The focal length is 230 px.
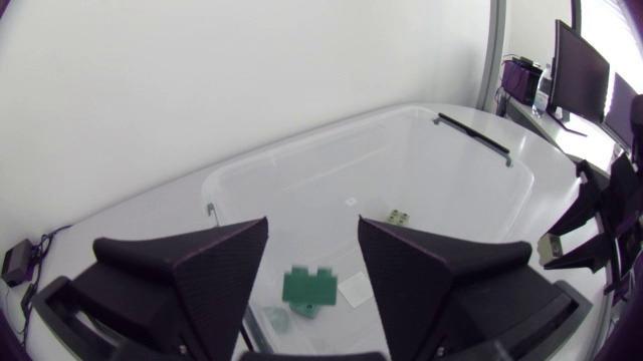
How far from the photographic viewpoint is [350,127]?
24.0cm

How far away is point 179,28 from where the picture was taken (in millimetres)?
326

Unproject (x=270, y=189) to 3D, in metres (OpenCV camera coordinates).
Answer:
(-0.039, 0.024, 0.214)

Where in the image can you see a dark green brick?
[309,291]

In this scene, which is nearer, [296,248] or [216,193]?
[216,193]

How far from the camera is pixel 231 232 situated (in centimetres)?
7.1

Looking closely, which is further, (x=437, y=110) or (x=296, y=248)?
(x=437, y=110)

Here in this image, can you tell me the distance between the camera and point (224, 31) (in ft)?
1.243

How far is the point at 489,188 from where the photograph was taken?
0.703 ft

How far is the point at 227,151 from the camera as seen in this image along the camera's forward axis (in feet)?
1.709

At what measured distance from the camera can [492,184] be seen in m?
0.208

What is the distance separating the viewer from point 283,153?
0.692 ft

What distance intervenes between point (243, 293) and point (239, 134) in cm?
48.2

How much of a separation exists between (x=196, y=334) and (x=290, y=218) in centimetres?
19.8

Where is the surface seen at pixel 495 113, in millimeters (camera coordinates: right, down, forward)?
(1200, -326, 1107)

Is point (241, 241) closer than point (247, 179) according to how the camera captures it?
Yes

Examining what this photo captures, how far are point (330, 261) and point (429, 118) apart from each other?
23.5cm

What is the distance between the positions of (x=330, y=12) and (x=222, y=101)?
1.101 feet
